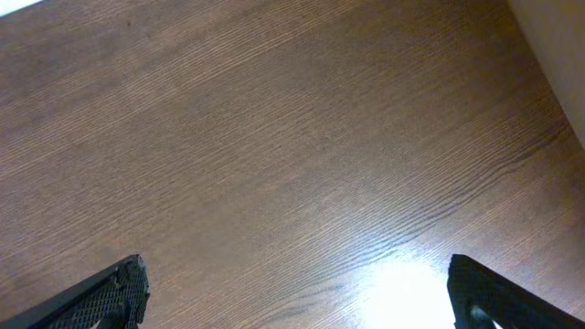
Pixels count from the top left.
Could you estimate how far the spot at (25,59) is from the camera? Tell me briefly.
The depth of the spot at (25,59) is 11.6 in.
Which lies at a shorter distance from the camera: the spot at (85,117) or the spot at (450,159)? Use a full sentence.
Between the spot at (85,117) and the spot at (450,159), the one closer to the camera is the spot at (85,117).
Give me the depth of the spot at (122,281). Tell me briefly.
The scene depth at the spot at (122,281) is 3.2 in.
